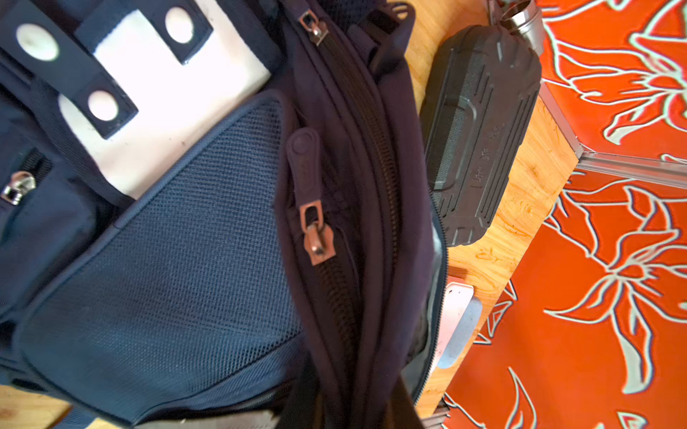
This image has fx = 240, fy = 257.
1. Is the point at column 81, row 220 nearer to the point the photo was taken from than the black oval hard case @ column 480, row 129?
yes
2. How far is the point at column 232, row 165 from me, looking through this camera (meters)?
0.121 meters
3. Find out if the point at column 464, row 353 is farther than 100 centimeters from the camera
no
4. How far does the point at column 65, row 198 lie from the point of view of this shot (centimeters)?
13.8 centimeters
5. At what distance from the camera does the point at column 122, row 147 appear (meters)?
0.132 meters
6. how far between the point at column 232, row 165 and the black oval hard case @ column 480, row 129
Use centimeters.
28.0 centimeters
